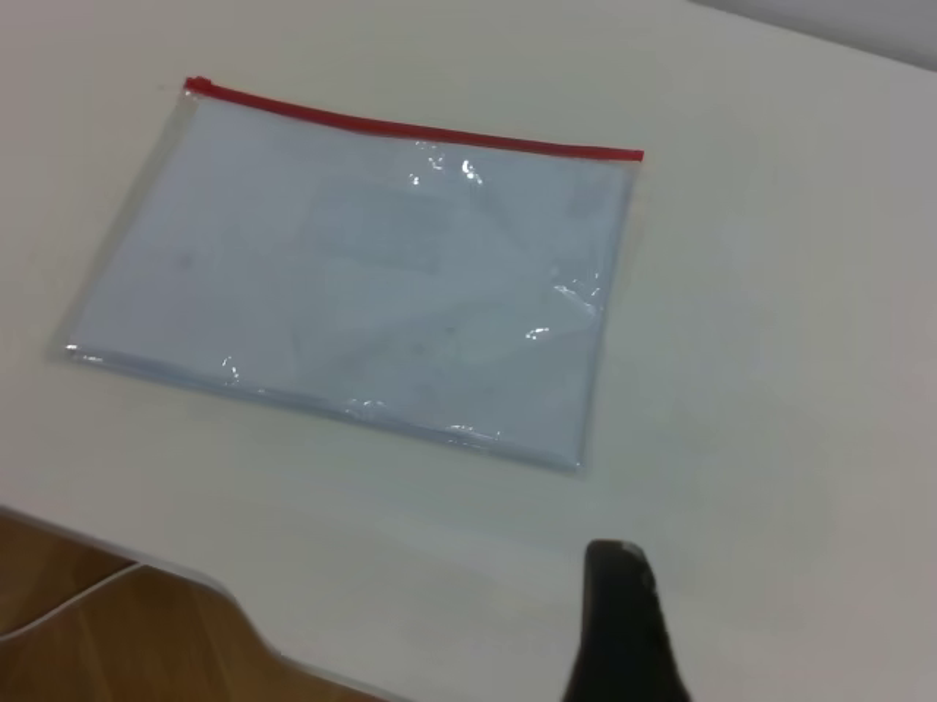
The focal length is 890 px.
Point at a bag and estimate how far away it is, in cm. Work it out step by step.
Position in the image: (368, 280)
Opposite edges: (120, 215), (605, 311)
Size in the image = √((605 - 120)² + (311 - 215)²) = 494 px
Real size ≈ 31.3 cm
Distance from the camera = focal length × real size / size in the image = 890 × 31.3 / 494 = 56.4 cm
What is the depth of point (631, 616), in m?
0.102
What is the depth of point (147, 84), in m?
0.627
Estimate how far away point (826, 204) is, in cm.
61.6
